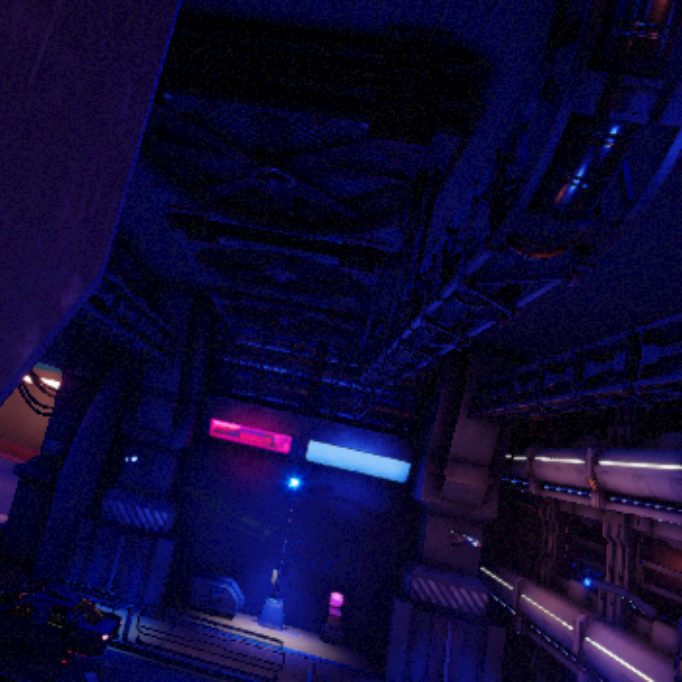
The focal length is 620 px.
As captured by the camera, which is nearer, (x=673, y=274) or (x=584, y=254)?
(x=584, y=254)

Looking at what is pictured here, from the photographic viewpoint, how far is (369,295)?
15927 mm

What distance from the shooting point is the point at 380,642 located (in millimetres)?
27135

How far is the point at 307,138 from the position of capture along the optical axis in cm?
929

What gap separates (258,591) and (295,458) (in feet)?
19.4

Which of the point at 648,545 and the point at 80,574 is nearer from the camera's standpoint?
the point at 648,545

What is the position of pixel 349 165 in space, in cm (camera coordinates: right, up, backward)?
(10, 292, -1009)

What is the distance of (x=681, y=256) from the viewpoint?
1357 centimetres

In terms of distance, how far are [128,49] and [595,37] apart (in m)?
4.07

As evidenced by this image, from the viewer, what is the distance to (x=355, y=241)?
471 inches

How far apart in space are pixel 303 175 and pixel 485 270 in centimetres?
354

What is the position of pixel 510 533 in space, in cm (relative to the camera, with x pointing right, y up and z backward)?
(692, -802, -2974)

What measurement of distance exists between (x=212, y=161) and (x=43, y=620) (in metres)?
15.1

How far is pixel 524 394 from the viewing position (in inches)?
810

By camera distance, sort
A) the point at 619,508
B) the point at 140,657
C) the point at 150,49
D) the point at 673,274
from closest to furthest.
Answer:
1. the point at 150,49
2. the point at 673,274
3. the point at 619,508
4. the point at 140,657

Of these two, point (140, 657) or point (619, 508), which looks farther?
point (140, 657)

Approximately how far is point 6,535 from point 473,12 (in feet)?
93.8

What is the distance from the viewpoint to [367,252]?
13877mm

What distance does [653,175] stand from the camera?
19.3 feet

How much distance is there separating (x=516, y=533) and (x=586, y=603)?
745 centimetres

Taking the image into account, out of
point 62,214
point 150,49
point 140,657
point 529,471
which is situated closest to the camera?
point 62,214

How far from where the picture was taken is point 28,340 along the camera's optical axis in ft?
7.74

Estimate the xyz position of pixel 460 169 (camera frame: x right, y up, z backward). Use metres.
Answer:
(2.01, 3.07, -11.10)
